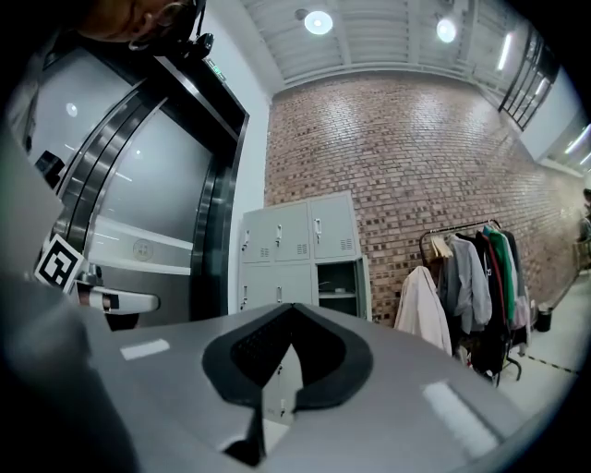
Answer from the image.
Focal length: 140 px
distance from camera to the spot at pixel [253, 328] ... 6.5 centimeters
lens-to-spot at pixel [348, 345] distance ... 5.1 centimeters
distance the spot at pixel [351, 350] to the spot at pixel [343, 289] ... 88.9 centimeters
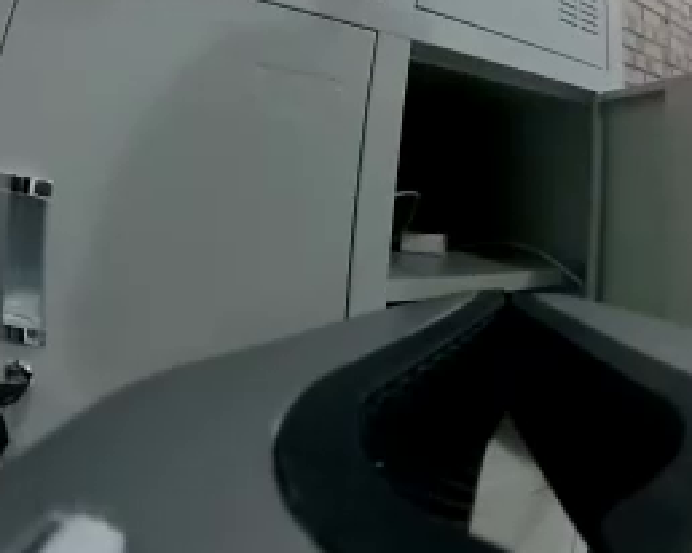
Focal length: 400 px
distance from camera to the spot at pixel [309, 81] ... 26.8 centimeters
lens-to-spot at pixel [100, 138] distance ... 24.6 centimeters
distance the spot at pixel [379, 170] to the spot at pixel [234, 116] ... 11.0 centimeters
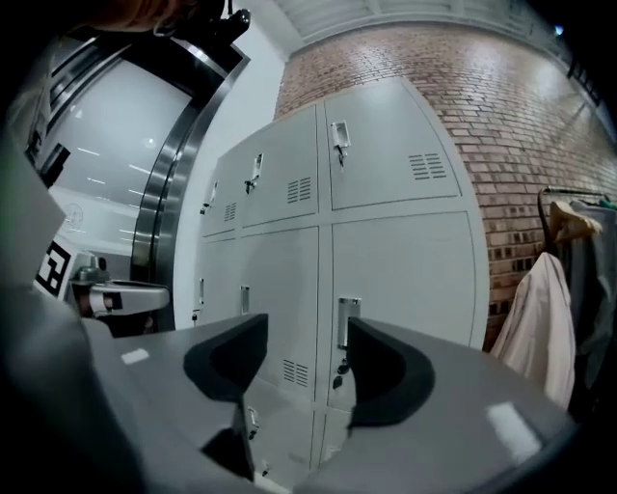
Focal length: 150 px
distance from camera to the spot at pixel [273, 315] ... 33.7 centimeters
